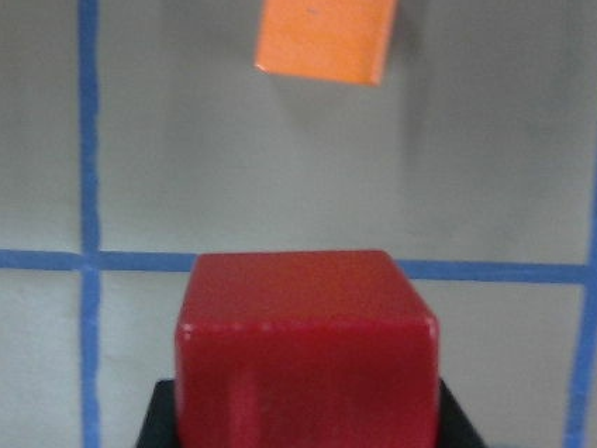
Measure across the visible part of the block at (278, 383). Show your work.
True size: about 4.9 cm
Edges: (176, 383), (437, 383)
Size in pixels = 437 - 176 = 261 px
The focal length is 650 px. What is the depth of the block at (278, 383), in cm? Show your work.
Distance from the camera = focal length * true size / size in pixels = 650 * 4.9 / 261 = 12.2 cm
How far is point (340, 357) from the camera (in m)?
0.122
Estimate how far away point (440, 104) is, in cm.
30.3
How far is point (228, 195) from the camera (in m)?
0.318
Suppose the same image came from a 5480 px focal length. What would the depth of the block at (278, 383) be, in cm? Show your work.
Distance from the camera = focal length * true size / size in pixels = 5480 * 4.9 / 261 = 102.9 cm
